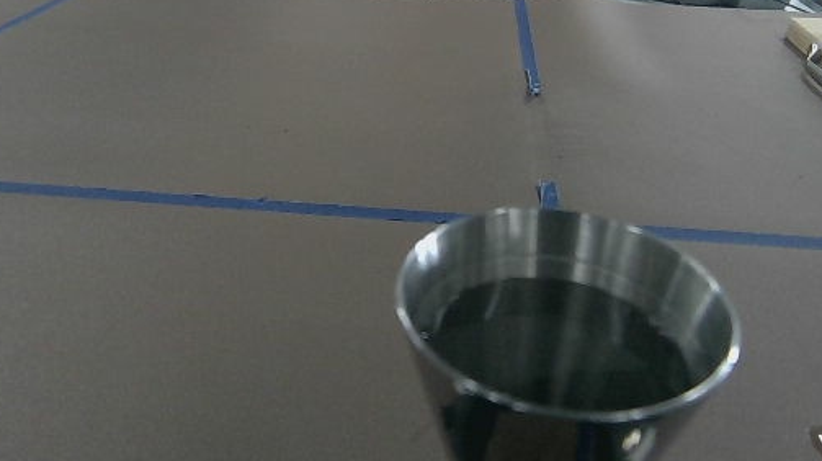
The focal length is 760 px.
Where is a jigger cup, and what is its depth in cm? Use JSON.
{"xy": [571, 337], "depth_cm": 13.4}
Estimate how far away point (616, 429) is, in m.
0.109
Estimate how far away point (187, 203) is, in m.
0.357
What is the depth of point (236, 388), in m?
0.250
